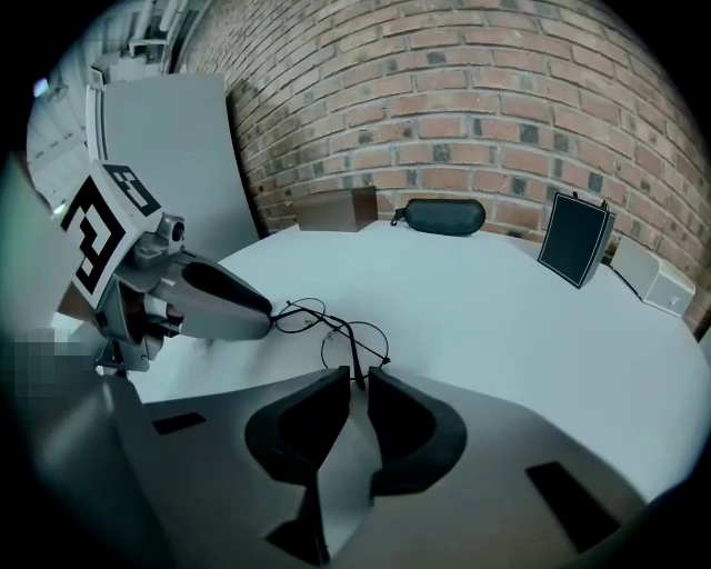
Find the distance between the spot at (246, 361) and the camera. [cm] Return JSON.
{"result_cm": 14.1}

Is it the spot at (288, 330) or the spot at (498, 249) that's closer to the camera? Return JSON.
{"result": "spot at (288, 330)"}

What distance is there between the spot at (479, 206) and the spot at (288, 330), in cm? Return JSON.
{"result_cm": 37.1}

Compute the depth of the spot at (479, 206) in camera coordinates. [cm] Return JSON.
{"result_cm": 25.9}

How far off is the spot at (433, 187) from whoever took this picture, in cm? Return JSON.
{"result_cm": 34.7}

